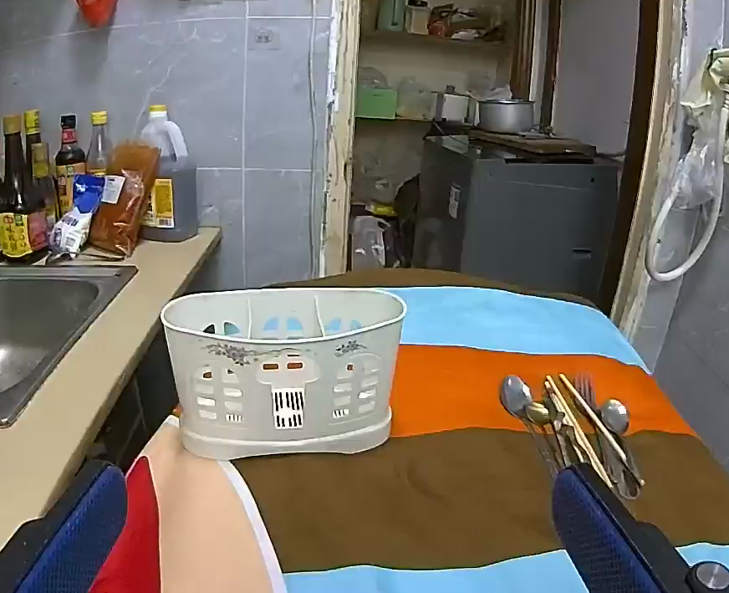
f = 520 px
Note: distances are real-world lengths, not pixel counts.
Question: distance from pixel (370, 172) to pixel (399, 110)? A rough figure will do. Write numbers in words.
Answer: thirty centimetres

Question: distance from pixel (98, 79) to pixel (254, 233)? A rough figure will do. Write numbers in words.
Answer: forty-six centimetres

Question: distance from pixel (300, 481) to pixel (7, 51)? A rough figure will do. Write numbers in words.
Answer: one hundred five centimetres

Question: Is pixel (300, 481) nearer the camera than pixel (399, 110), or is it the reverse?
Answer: pixel (300, 481)

